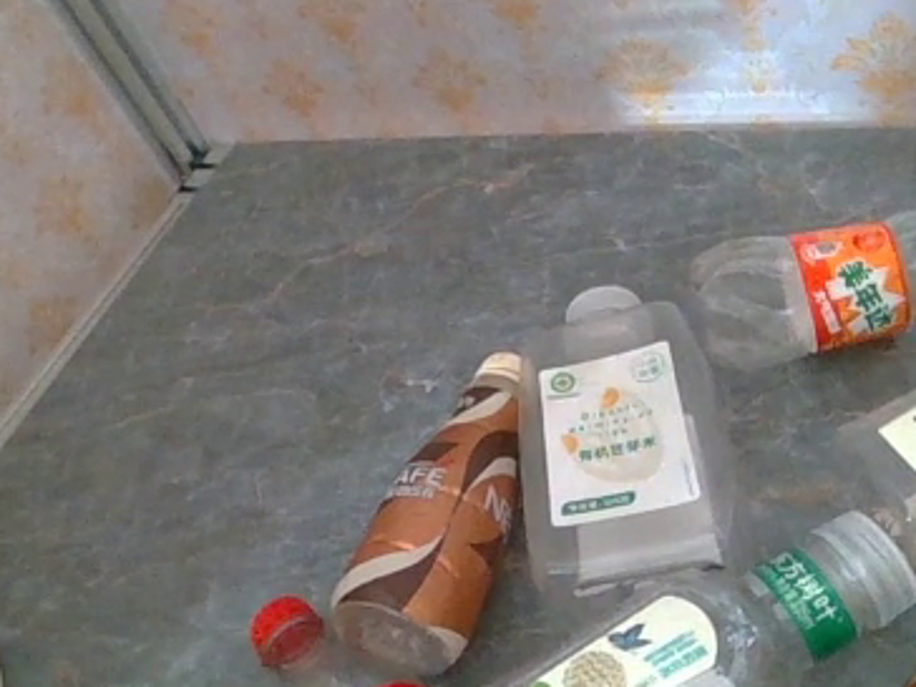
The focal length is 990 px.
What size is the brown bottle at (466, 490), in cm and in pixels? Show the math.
Real size ≈ 14.1 cm
Opposite edges: (377, 661), (517, 396)
Size in pixels = √((517 - 377)² + (661 - 396)²) = 300 px
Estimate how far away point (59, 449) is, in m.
0.633
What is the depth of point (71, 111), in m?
0.782
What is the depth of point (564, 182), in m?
0.622
